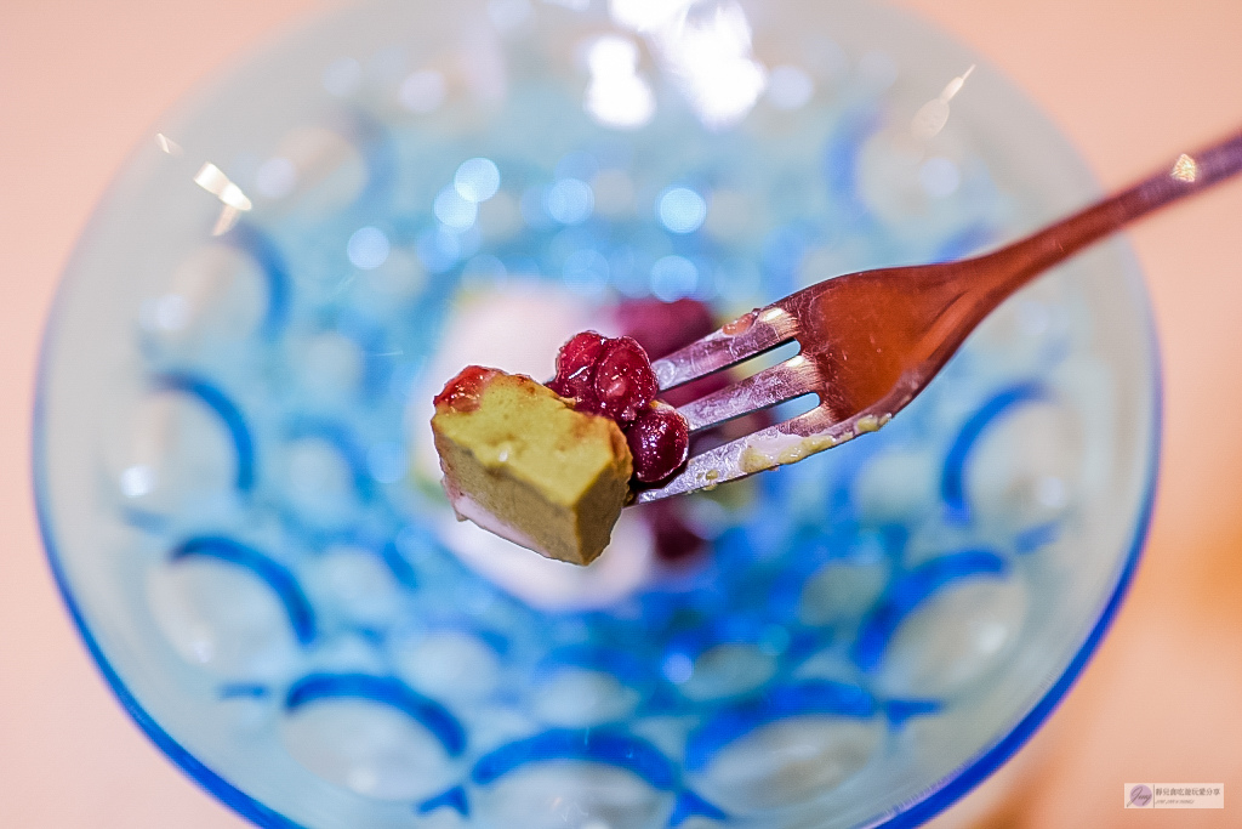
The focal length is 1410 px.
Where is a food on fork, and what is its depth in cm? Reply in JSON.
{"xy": [558, 447], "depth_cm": 14.0}
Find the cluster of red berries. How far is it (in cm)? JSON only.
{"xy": [624, 399], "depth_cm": 14.6}
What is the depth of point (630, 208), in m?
0.186
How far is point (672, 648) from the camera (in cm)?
16.5
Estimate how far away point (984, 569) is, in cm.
16.0
